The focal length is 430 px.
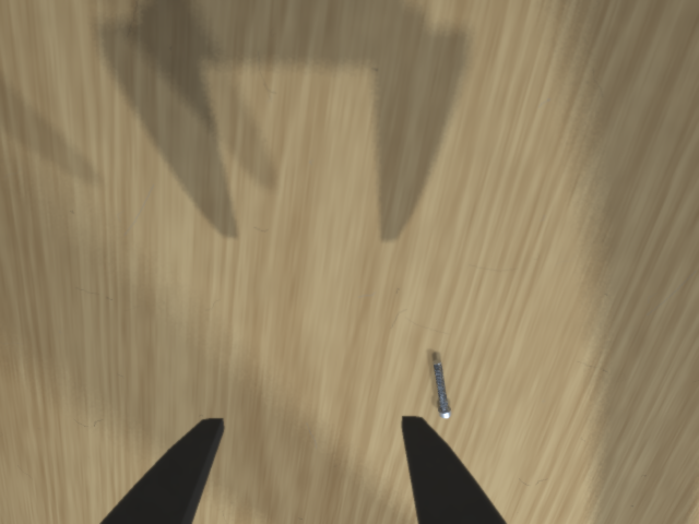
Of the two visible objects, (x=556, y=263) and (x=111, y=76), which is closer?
(x=111, y=76)

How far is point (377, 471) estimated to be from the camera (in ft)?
0.737

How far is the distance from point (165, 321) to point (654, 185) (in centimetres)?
21.5

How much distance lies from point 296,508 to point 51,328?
155mm

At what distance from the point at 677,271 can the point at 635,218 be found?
3.3 centimetres

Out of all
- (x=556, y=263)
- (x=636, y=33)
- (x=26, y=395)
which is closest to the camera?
(x=636, y=33)

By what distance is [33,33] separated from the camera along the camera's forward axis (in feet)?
0.507

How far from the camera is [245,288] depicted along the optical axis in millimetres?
189

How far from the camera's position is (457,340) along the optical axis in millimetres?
197

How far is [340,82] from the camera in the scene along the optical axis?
159 millimetres

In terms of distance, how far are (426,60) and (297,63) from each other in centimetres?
4.7

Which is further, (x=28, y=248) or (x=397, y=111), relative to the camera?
(x=28, y=248)

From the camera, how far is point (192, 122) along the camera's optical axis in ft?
0.540

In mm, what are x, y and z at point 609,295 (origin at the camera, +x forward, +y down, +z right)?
(188, 15, 114)

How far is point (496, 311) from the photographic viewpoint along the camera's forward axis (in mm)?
191

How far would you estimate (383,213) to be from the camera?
0.579ft

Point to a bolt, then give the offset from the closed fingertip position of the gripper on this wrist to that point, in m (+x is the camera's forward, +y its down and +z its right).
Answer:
[441,390], offset (0.062, 0.008, 0.055)

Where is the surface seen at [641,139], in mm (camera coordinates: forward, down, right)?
(165, -47, 113)
